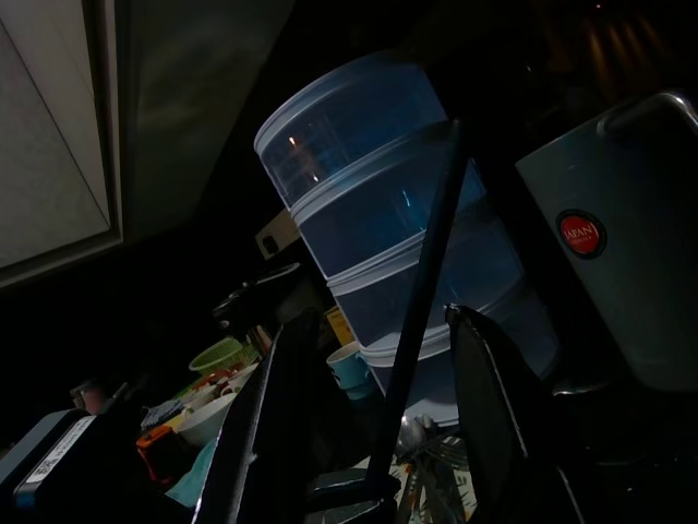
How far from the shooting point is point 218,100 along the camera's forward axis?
77.1cm

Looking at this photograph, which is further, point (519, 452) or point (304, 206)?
point (304, 206)

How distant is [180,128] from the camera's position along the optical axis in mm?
816

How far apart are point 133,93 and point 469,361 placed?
708mm

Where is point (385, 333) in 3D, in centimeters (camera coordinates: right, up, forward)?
(4.0, -10.1, 54.1)

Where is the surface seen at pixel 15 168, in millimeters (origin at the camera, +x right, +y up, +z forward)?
(-761, 185, 969)

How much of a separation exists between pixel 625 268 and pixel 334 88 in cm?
32.8

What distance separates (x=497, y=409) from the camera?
7.5 centimetres

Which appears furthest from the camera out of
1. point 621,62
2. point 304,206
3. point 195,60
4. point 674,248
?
point 195,60

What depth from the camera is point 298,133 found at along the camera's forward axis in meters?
0.487

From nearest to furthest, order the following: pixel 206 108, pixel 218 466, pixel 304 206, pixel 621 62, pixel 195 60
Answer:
pixel 218 466 → pixel 621 62 → pixel 304 206 → pixel 195 60 → pixel 206 108

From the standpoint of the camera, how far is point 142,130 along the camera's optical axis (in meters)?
0.773

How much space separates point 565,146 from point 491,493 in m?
0.341

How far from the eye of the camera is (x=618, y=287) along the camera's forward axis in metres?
0.369

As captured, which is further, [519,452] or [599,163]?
[599,163]

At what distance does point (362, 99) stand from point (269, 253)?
69.2 centimetres

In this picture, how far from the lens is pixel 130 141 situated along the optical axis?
79.5cm

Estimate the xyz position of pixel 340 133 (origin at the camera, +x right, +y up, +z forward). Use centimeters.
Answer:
(-1.4, 12.9, 47.9)

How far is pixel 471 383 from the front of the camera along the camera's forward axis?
0.291 ft

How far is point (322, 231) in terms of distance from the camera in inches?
20.13

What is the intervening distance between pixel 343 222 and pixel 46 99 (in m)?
0.824

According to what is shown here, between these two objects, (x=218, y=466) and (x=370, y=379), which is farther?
(x=370, y=379)

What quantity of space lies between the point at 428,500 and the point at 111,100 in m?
0.675
